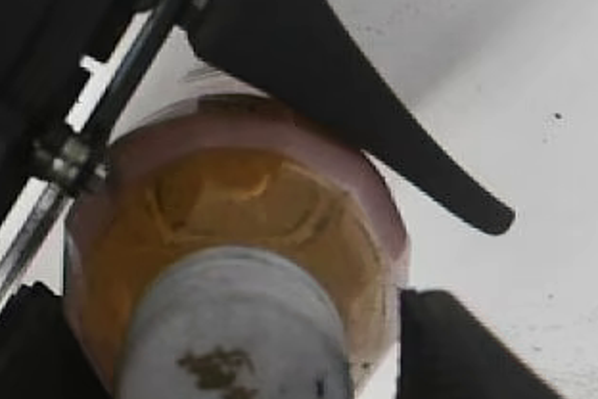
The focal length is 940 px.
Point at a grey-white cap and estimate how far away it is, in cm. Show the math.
Location: (232, 378)
Edge pixels: (117, 380), (349, 380)
Size in pixels = 349 − 117 = 232 px
Physical size ≈ 2.8 cm
Depth = focal length × physical size ÷ size in pixels = 940 × 2.8 ÷ 232 = 11.3 cm
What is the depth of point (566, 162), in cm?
32.4
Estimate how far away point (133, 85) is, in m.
0.150
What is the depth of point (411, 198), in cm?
32.7
